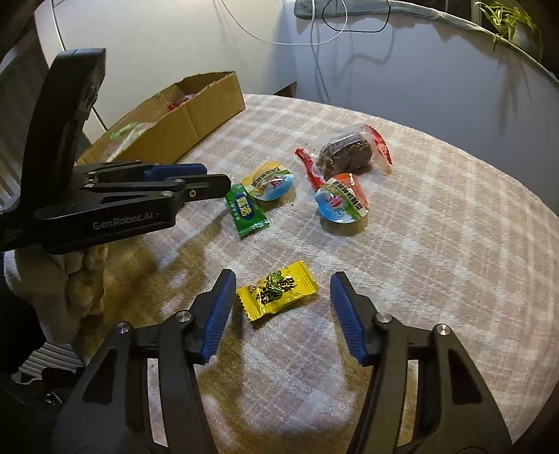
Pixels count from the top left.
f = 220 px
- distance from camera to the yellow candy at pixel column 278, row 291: 12.6 cm
